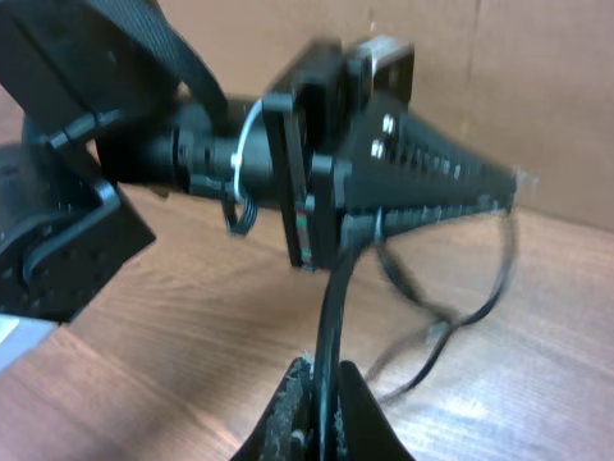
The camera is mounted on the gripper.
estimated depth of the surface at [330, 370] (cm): 8.3
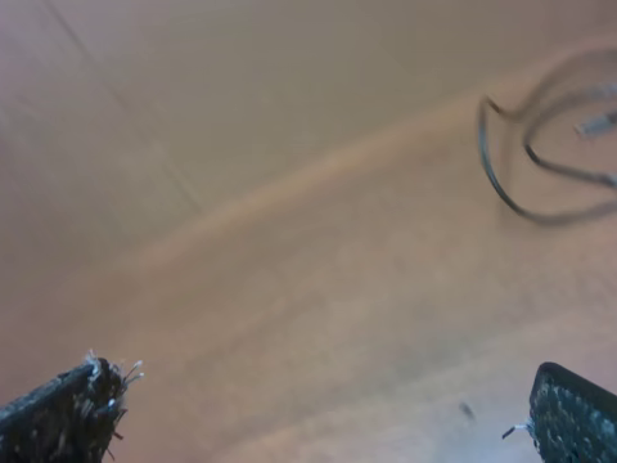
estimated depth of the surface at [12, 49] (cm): 48.0
